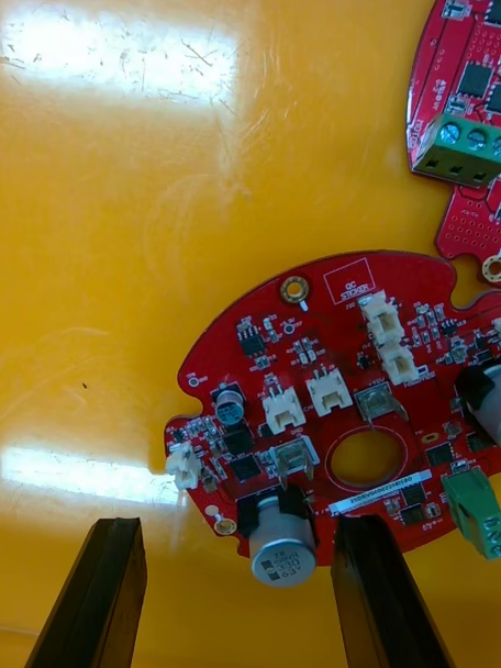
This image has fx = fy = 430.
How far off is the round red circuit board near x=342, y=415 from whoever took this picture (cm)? 10.4 cm
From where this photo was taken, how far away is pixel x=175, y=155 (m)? 0.099 m
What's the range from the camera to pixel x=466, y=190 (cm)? 9.5 cm
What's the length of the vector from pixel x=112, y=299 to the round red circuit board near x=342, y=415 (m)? 0.063 m
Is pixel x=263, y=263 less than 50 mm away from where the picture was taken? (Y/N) N
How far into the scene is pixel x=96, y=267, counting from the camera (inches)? 4.1 in
